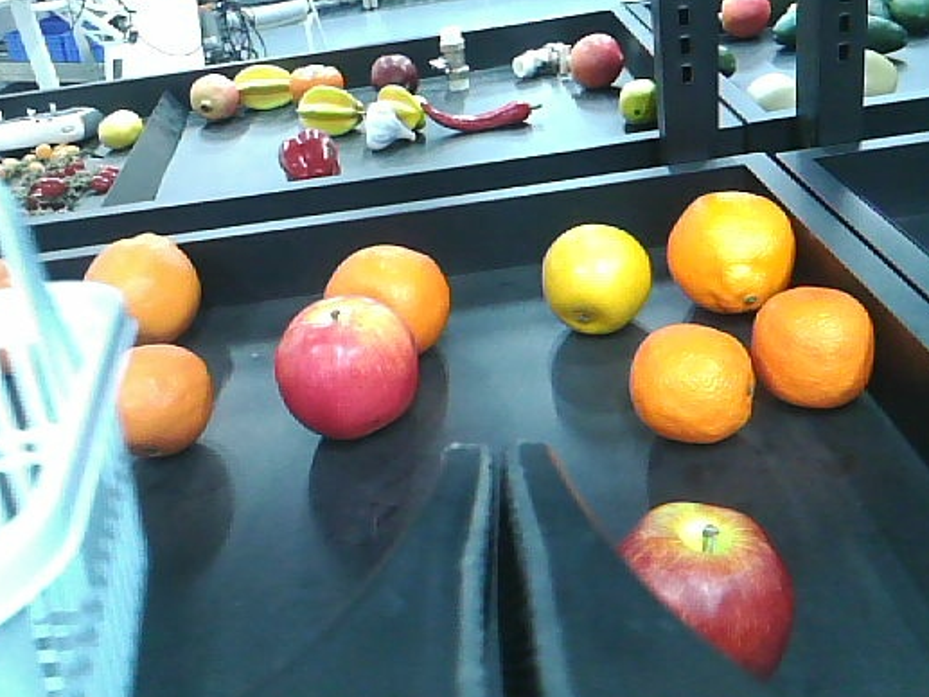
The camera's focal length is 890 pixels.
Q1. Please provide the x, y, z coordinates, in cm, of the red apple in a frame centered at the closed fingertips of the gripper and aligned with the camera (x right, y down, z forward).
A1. (8.5, 7.8, 24.3)

